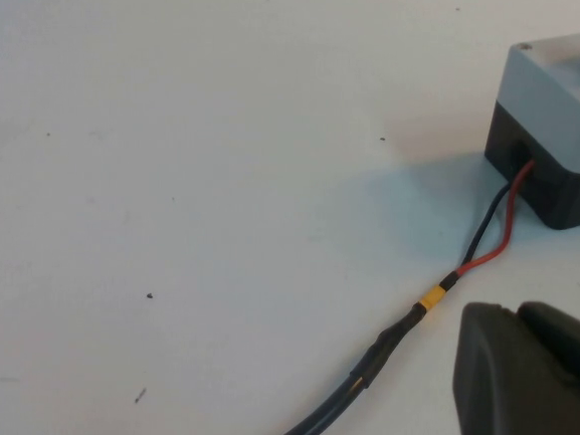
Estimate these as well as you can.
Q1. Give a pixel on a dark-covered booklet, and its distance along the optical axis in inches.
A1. I can't see the dark-covered booklet here.

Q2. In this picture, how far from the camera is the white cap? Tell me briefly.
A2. I can't spot any white cap.

